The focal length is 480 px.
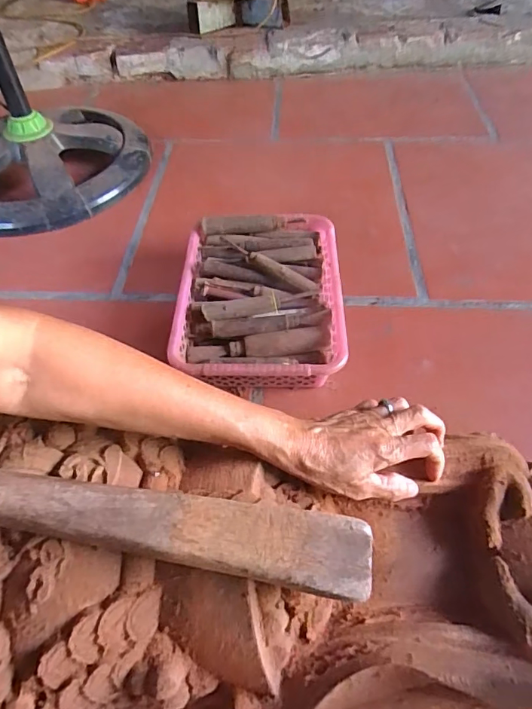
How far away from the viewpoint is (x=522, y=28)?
4.172 ft

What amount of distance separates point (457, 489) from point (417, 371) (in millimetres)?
268

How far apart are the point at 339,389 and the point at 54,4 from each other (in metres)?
1.856

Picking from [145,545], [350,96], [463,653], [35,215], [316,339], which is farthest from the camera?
[350,96]

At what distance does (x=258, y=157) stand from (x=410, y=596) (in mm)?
1001

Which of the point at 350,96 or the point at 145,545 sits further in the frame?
the point at 350,96

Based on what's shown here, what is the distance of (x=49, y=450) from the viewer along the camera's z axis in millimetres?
422

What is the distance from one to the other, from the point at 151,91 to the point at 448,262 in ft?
3.419

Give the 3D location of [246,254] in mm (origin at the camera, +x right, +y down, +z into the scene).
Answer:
(-32, -164, 744)

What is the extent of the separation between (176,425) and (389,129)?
42.67 inches

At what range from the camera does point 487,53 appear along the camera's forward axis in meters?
1.272

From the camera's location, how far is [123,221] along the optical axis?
3.198ft

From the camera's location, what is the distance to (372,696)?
1.228ft

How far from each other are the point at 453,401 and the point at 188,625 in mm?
447

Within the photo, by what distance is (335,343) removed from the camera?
2.186 ft

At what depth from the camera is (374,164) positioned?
3.385 feet

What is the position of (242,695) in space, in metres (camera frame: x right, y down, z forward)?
(-0.017, 0.239, 0.373)

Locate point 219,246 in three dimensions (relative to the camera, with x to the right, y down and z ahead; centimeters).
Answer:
(-7.7, -18.3, 76.8)

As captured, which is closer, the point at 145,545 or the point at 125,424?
the point at 145,545

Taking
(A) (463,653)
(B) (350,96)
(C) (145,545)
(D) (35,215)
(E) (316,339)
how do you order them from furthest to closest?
1. (B) (350,96)
2. (D) (35,215)
3. (E) (316,339)
4. (A) (463,653)
5. (C) (145,545)

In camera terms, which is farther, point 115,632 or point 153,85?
point 153,85

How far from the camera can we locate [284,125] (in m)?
1.202

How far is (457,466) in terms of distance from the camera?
453 millimetres
